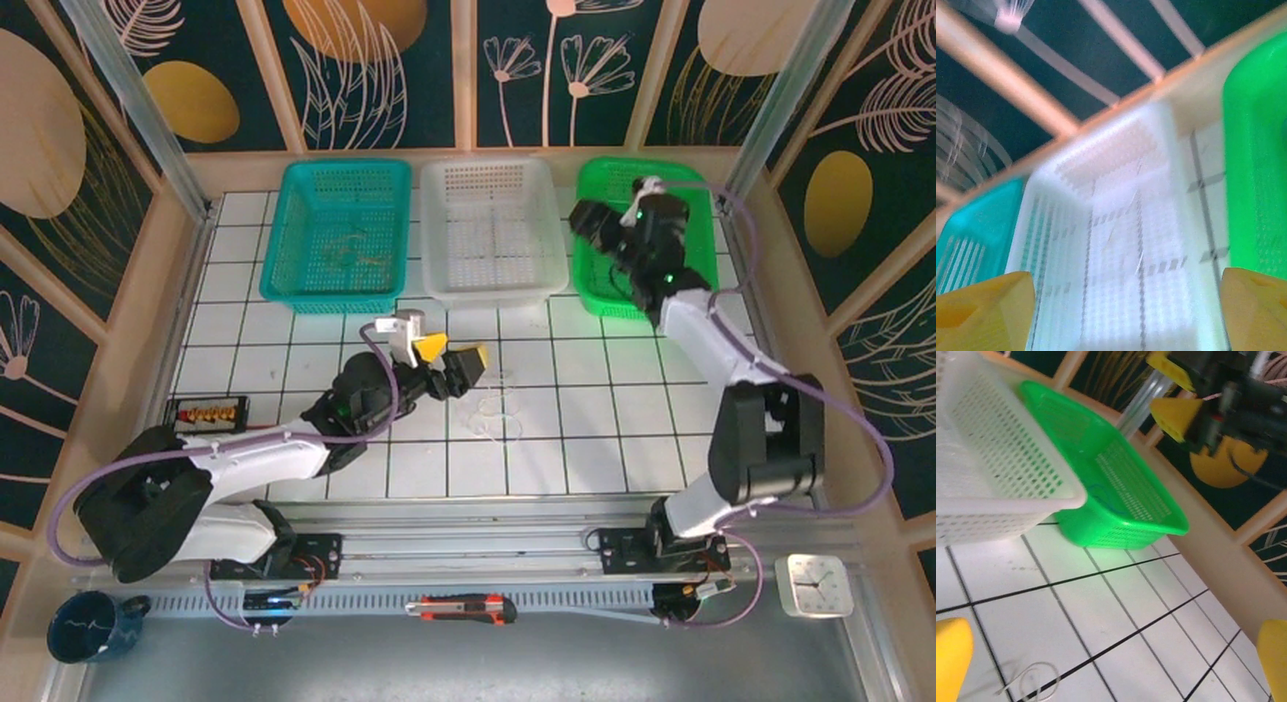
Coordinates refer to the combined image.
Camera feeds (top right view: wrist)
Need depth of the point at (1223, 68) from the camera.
Approx. 35.2 cm

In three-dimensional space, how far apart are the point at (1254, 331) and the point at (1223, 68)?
Approx. 34.6 cm

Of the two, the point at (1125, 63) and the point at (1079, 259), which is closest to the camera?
The point at (1125, 63)

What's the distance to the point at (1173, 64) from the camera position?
Approx. 35.8 cm

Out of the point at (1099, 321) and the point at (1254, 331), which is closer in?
The point at (1254, 331)

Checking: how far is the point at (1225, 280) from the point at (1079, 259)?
Approx. 38.3 cm

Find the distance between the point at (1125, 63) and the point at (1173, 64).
Approx. 5.9 cm

